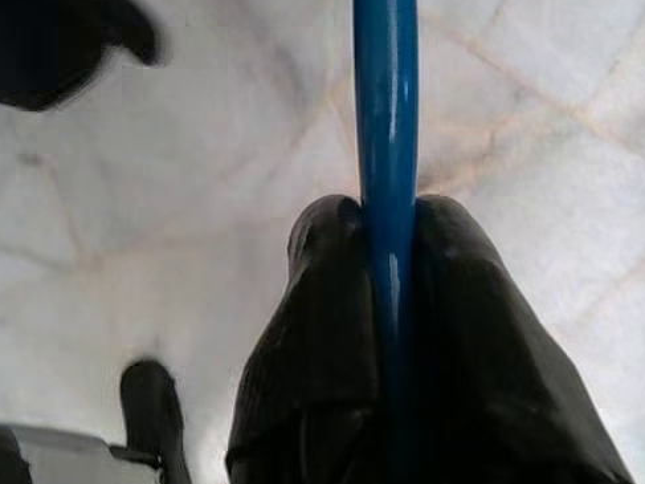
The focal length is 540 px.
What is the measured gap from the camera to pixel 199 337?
648mm

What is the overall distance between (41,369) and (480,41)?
0.670 meters

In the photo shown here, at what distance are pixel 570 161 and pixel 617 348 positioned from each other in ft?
0.730

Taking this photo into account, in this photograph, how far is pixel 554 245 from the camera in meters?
0.623

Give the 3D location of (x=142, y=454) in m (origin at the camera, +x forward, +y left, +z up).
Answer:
(0.560, 0.192, -0.226)

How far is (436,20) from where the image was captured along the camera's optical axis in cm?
63.5

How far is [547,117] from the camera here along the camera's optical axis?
62.6cm

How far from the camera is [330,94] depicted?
640 millimetres

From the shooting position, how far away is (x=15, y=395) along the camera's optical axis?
2.185ft

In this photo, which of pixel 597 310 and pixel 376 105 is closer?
pixel 376 105

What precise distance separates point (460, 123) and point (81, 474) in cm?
52.9

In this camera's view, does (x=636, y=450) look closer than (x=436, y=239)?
No

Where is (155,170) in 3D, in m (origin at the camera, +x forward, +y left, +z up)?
(0.655, 0.206, 0.088)

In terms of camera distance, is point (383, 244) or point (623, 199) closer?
point (383, 244)

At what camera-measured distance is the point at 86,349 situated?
66.0 cm

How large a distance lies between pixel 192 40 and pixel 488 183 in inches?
15.59

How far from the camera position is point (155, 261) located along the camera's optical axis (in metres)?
0.654

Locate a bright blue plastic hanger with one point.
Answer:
(387, 142)
